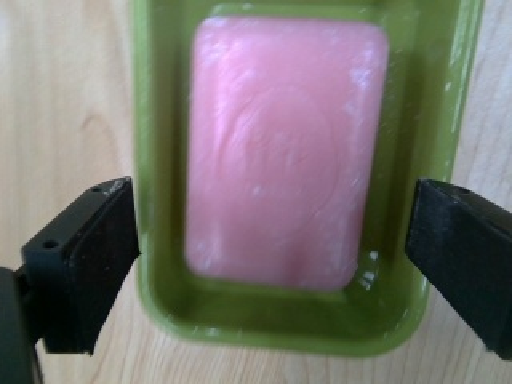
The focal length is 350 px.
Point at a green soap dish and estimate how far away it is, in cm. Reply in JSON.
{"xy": [352, 322], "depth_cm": 11.7}
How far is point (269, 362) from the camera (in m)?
0.157
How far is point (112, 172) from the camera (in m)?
0.149
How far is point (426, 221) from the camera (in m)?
0.088
